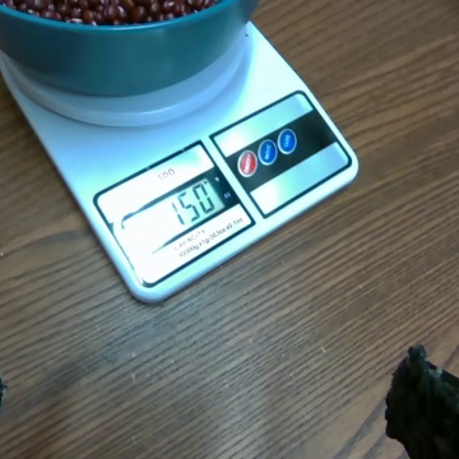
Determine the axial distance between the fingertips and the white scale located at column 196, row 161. 149mm.
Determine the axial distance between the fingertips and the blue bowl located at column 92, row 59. 108mm.
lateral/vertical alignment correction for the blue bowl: 44mm to the left; 61mm up.
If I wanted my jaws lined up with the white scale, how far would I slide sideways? 3mm to the left.
